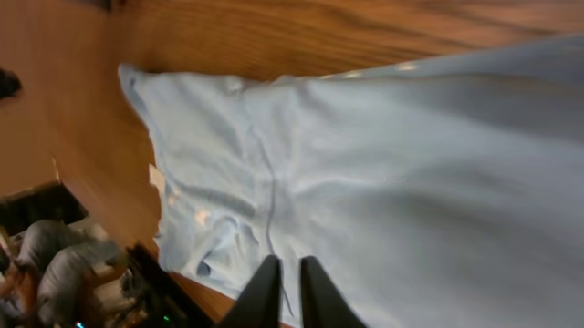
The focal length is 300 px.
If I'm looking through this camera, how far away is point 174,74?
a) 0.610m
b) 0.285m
b
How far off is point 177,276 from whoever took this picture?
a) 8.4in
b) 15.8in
b
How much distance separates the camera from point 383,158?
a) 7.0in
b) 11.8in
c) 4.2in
a
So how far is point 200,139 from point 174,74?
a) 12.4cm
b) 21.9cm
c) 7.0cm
c
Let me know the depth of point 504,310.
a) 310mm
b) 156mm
b
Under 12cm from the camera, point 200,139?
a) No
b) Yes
a
